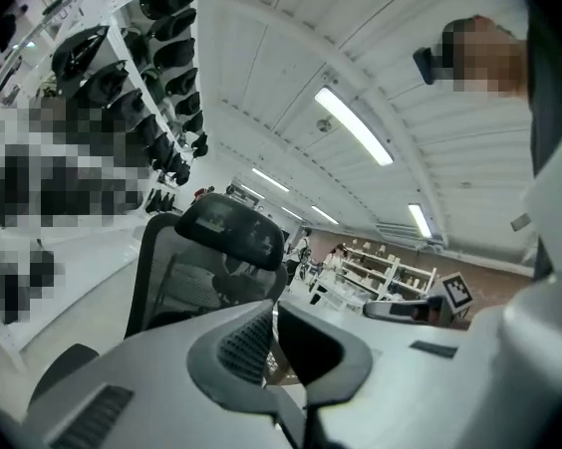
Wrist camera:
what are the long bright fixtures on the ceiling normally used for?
they're used to light up the room.
What depth does the camera see the point at (390, 190) at, in metres? No need to be exact.
Roughly 2.6 metres.
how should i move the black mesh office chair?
hold the backrest and roll it gently
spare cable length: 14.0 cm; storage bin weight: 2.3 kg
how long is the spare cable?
14.0 cm
The point at (231, 227) is how far from the point at (261, 90), in metres? No need to be exact.
Roughly 2.5 metres.
Tell me how far into the scene the point at (231, 280) sits, measured from the camera. (Unit: metres) No need to be exact.
Roughly 0.5 metres.
Find the depth of the point at (231, 227). (Unit: metres) No need to be exact.
Roughly 0.5 metres.
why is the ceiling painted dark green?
the ceiling is actually white, not dark green.
